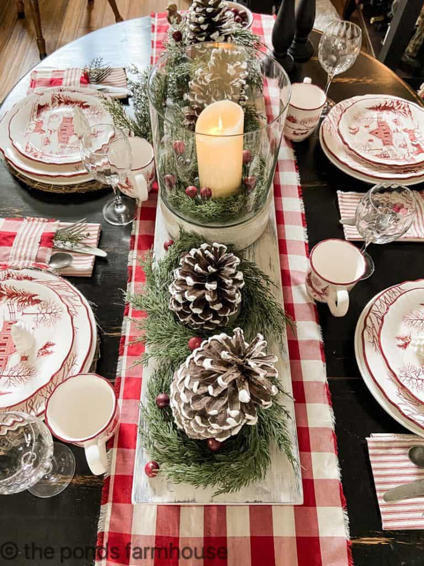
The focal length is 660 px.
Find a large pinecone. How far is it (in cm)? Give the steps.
Pixel: (222, 386)
Edges: (179, 428), (265, 343)
Span in the image = √((265 - 179)² + (428 - 343)²) = 121 px
Actual span ≈ 15.5 cm
Distance = focal length · actual span / span in the image = 660 · 15.5 / 121 = 84.5 cm
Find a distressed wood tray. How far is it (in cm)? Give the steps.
Pixel: (281, 467)
Edges: (220, 503), (272, 204)
Span in the image = √((272 - 220)² + (503 - 204)²) = 303 px
Actual span ≈ 40.7 cm
Distance = focal length · actual span / span in the image = 660 · 40.7 / 303 = 88.7 cm
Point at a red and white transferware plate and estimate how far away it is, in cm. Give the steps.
Pixel: (53, 125)
Edges: (13, 145), (101, 104)
Span in the image = √((101 - 13)² + (145 - 104)²) = 97 px
Actual span ≈ 18.2 cm
Distance = focal length · actual span / span in the image = 660 · 18.2 / 97 = 123.8 cm
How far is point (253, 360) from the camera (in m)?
0.853
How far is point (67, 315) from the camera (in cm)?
100.3
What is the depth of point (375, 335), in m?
1.006
